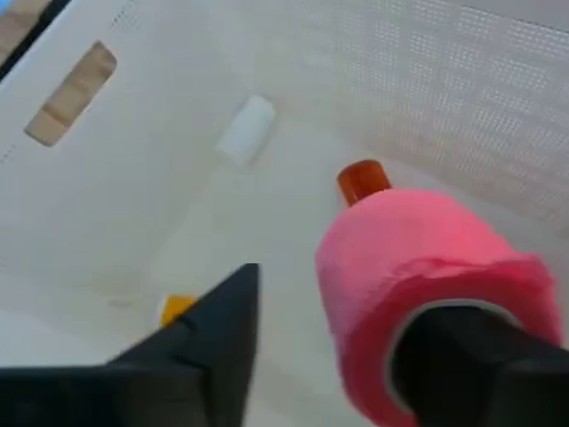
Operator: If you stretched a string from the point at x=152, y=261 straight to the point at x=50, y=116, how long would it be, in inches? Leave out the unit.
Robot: 6.8
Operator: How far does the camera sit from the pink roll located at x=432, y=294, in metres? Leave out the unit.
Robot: 0.083
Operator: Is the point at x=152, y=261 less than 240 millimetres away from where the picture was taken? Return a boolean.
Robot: False
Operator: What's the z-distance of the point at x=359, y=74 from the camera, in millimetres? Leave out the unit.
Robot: 323
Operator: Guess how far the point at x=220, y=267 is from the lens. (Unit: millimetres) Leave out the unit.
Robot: 397
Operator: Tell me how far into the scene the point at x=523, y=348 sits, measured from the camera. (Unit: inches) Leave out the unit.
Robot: 2.5
